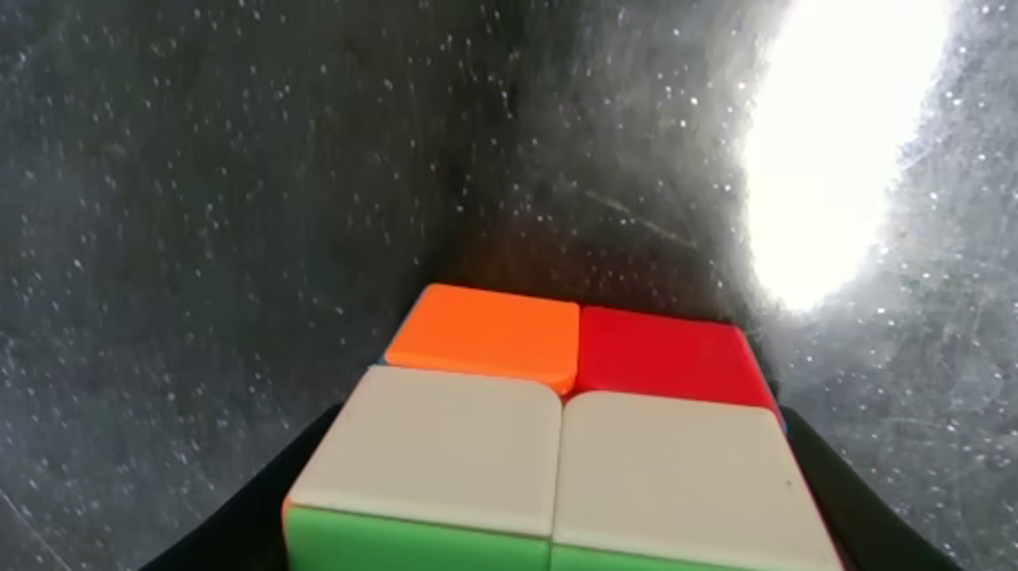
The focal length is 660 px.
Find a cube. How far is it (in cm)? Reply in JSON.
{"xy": [686, 499], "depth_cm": 6.6}
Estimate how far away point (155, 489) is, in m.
0.13
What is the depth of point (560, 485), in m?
0.07
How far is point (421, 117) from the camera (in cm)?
10.1
